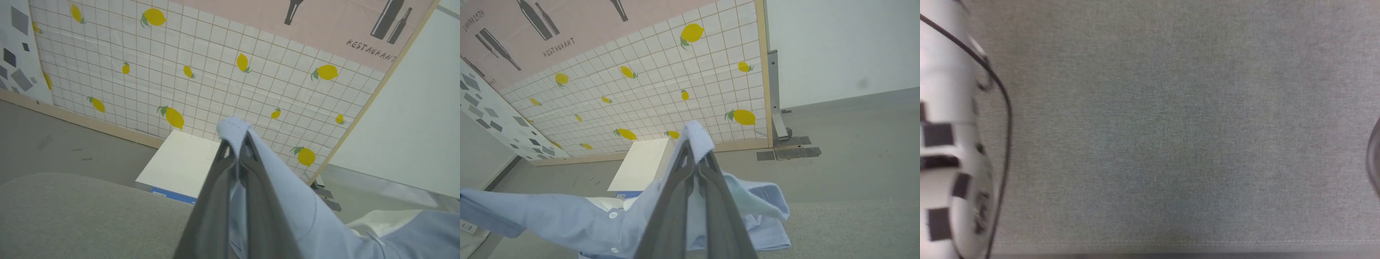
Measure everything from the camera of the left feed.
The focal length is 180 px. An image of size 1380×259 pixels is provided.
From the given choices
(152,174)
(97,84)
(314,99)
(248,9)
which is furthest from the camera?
(97,84)

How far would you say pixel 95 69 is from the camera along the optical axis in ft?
2.14

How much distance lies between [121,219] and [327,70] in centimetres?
65.7

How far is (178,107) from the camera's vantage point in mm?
696

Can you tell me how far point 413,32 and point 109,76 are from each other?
1036 millimetres

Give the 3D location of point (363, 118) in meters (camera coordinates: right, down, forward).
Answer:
(0.629, -0.013, 0.810)

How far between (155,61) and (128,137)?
15.87 inches

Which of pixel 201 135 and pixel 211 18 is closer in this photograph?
pixel 211 18

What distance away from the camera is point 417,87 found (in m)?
0.71

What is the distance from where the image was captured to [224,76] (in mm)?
617

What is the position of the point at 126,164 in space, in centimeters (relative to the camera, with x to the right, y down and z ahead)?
(-43.4, 17.9, 72.1)

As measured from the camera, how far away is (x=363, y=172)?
0.98 metres

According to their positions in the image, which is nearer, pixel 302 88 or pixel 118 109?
pixel 302 88

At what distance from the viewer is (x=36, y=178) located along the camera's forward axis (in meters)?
0.26

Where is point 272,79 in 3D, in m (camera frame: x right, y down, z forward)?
(0.148, -0.147, 0.606)

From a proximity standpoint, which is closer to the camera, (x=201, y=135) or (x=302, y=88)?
(x=302, y=88)

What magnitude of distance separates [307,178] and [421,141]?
638 millimetres

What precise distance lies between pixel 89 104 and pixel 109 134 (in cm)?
15.6

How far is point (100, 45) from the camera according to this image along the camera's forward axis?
1.978ft

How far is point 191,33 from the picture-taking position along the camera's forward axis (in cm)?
55.7

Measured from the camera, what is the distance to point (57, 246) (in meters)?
0.18

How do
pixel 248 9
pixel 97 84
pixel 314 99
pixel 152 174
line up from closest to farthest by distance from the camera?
1. pixel 248 9
2. pixel 152 174
3. pixel 314 99
4. pixel 97 84

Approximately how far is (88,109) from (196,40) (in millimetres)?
588
